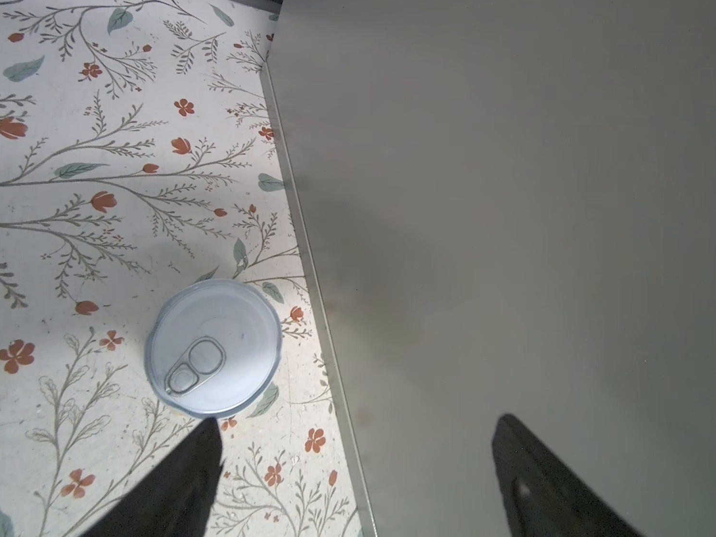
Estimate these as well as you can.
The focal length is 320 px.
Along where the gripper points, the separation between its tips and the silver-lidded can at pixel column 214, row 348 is 85 mm.
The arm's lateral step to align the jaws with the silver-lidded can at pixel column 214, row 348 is 82 mm to the left.
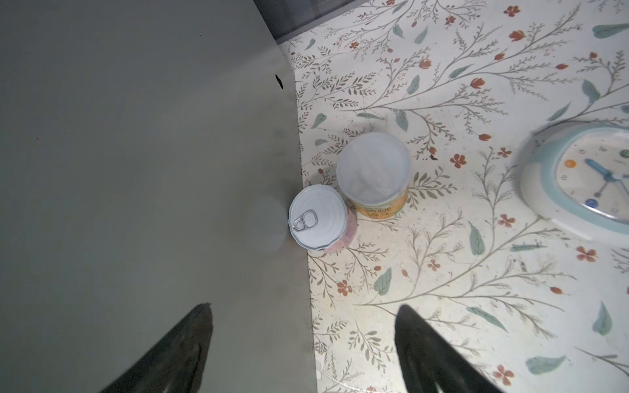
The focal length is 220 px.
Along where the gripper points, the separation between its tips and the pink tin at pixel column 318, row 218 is 160 mm.
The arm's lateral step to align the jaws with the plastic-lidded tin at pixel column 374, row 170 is 76 mm to the right.
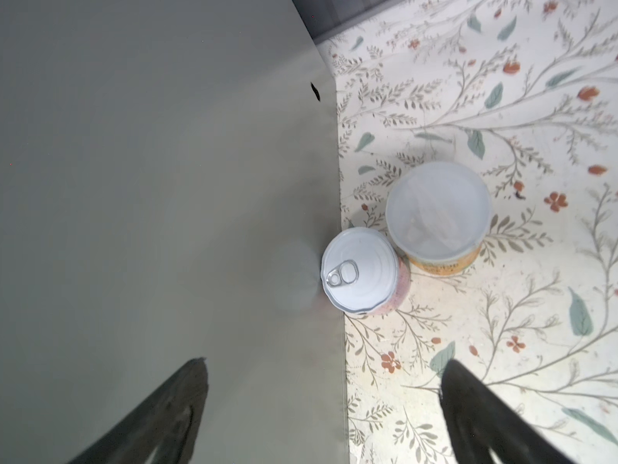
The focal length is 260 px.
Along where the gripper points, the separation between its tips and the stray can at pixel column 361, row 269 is 133 mm.
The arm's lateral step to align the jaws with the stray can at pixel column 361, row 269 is 37 mm to the right.
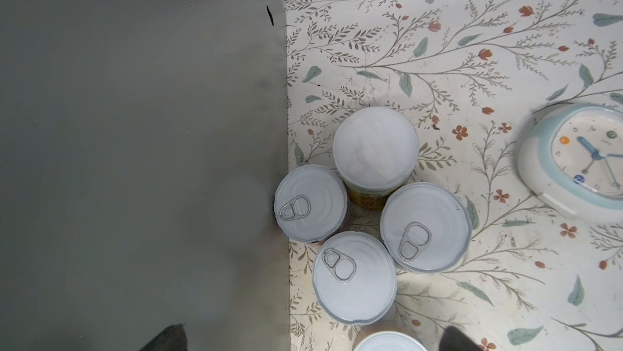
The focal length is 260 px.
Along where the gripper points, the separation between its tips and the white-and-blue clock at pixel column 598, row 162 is 160 mm.
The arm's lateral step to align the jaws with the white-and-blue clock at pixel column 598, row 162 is 265 mm to the right.
